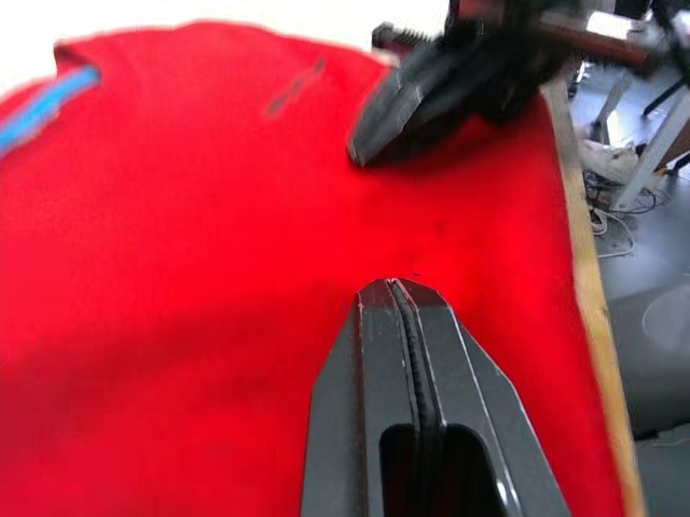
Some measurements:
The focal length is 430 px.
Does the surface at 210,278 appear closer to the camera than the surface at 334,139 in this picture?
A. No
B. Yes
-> B.
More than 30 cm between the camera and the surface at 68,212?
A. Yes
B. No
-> B.
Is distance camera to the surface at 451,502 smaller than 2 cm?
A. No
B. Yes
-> A.
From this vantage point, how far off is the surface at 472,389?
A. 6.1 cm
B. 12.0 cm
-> A.
